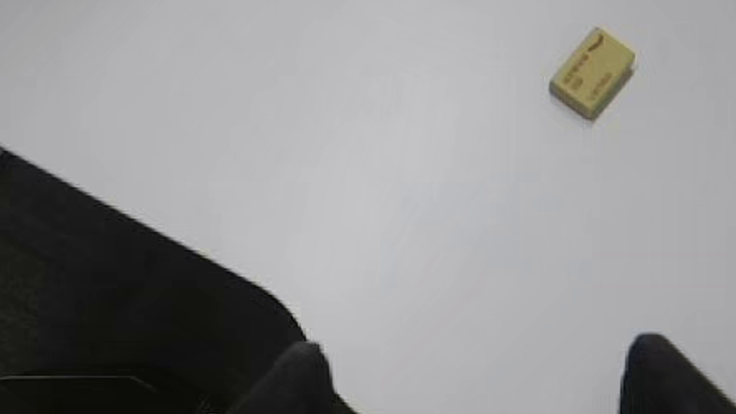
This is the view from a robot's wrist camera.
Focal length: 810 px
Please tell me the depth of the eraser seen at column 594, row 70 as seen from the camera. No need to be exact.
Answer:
around 33 cm
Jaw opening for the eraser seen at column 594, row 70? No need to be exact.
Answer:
around 3 cm
